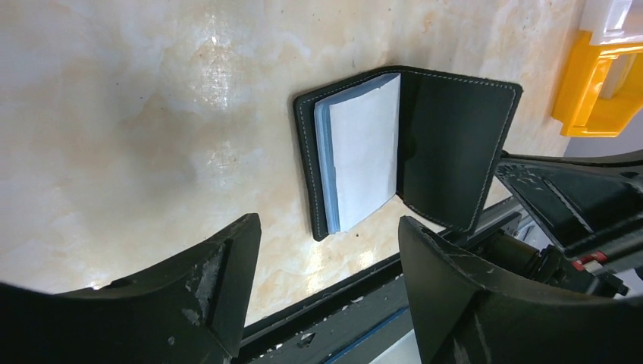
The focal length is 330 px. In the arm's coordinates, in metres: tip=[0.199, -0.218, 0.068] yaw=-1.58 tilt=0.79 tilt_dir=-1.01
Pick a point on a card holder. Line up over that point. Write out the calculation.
Card holder: pixel (456, 108)
Spot straight below the gripper: (262, 181)
Error right in the image ~ 0.115 m
Error up in the image ~ 0.033 m
Image right, in the arm's axes = (cos(yaw), sin(yaw)) = (cos(-1.58), sin(-1.58)) = (-0.009, -1.000)
Image up, in the arm's axes = (-sin(yaw), cos(yaw)) = (1.000, -0.009)
Move = error right * image right + error up * image up = 0.115 * (-0.009, -1.000) + 0.033 * (1.000, -0.009) = (0.032, -0.115) m
Target = tip + move = (0.199, -0.218) + (0.032, -0.115) = (0.231, -0.333) m
Length of the move = sqrt(0.032**2 + (-0.115)**2) = 0.119 m
Lined up already (within 0.02 m)? 0.119 >= 0.02, so no
